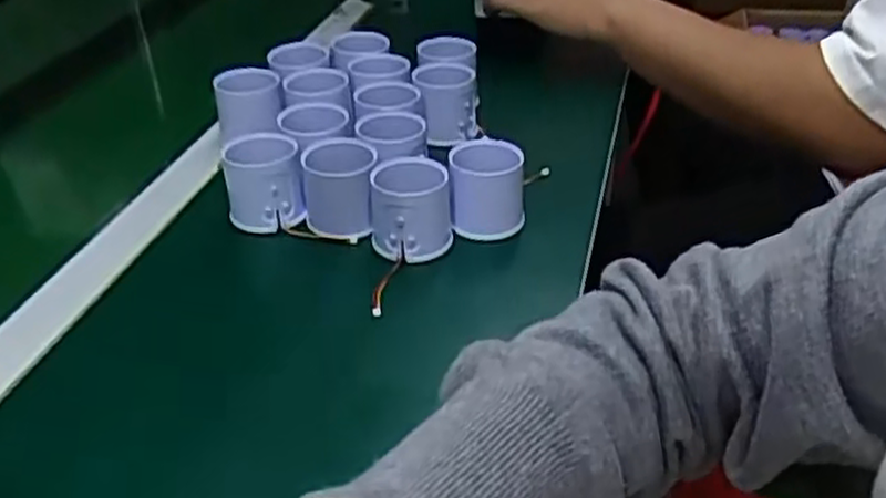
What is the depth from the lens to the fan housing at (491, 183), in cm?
61.8
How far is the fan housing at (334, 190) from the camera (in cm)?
62.5
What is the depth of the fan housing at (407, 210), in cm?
60.0
